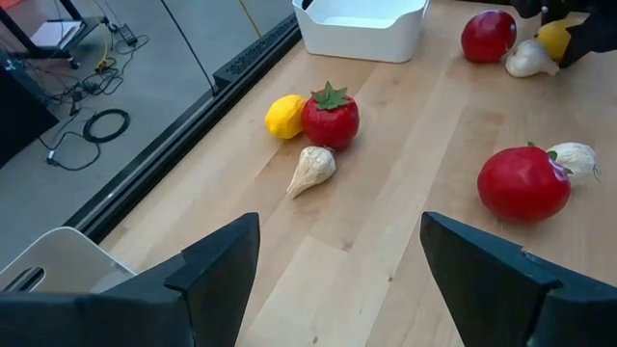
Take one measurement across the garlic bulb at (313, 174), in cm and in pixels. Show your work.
Physical size ≈ 3.5 cm
Edges: (296, 168), (326, 179)
Size in pixels = √((326 − 296)² + (179 − 168)²) = 32 px
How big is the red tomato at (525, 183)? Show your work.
Physical size ≈ 6.3 cm
Edges: (495, 213), (550, 159)
Size in pixels = √((550 − 495)² + (213 − 159)²) = 77 px
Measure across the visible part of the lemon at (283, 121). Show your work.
Physical size ≈ 5.3 cm
Edges: (282, 138), (286, 96)
Size in pixels = √((286 − 282)² + (138 − 96)²) = 42 px
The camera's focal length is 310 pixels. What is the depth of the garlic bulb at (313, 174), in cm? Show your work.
Depth = focal length × physical size ÷ size in pixels = 310 × 3.5 ÷ 32 = 33.9 cm
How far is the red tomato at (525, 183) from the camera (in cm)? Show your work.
Depth = focal length × physical size ÷ size in pixels = 310 × 6.3 ÷ 77 = 25.4 cm
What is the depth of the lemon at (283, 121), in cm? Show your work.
Depth = focal length × physical size ÷ size in pixels = 310 × 5.3 ÷ 42 = 39.1 cm
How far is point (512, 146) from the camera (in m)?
0.354
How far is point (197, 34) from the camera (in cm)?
240.0
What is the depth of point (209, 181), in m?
0.383
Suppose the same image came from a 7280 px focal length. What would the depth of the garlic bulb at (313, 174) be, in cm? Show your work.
Depth = focal length × physical size ÷ size in pixels = 7280 × 3.5 ÷ 32 = 796.2 cm
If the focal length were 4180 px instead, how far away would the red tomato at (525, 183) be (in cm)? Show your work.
Depth = focal length × physical size ÷ size in pixels = 4180 × 6.3 ÷ 77 = 342.0 cm
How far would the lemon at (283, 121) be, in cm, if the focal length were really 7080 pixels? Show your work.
Depth = focal length × physical size ÷ size in pixels = 7080 × 5.3 ÷ 42 = 893.4 cm
